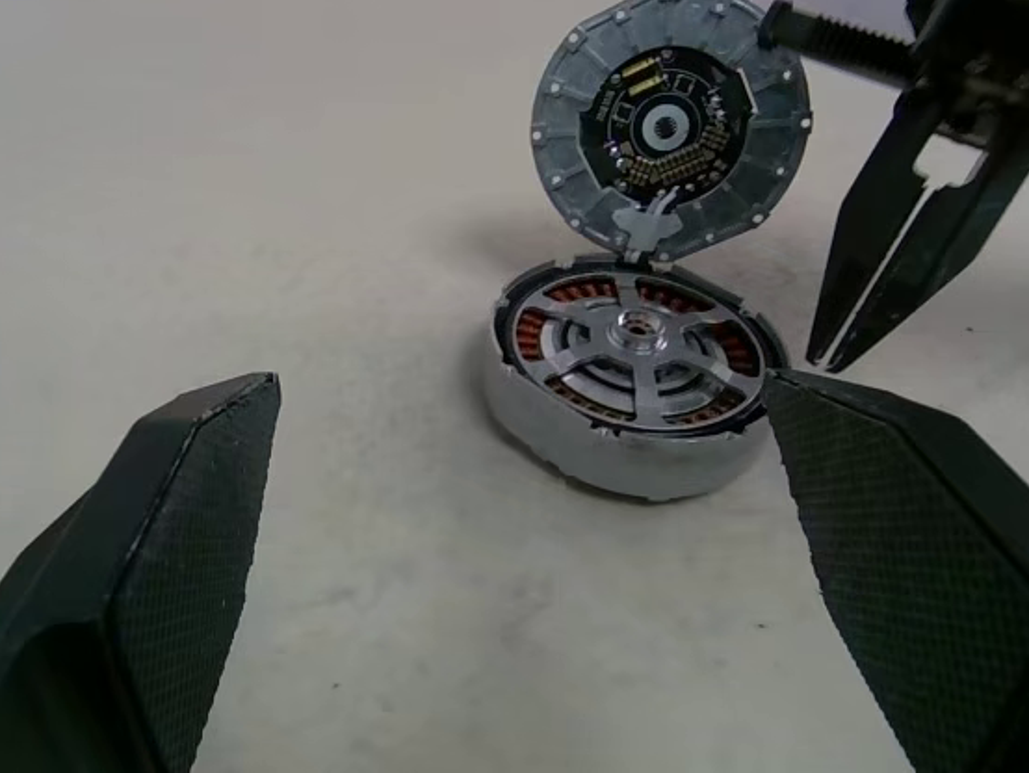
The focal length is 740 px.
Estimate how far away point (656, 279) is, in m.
0.235
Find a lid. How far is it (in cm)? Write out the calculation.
Pixel: (669, 123)
Edge pixels: (544, 186), (797, 60)
Apparent span = sqrt((797 - 544)**2 + (186 - 60)**2) = 283 px
Actual span ~ 8.2 cm
Depth = focal length * actual span / apparent span = 740 * 8.2 / 283 = 21.4 cm
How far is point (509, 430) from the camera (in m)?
0.207
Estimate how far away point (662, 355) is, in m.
0.207
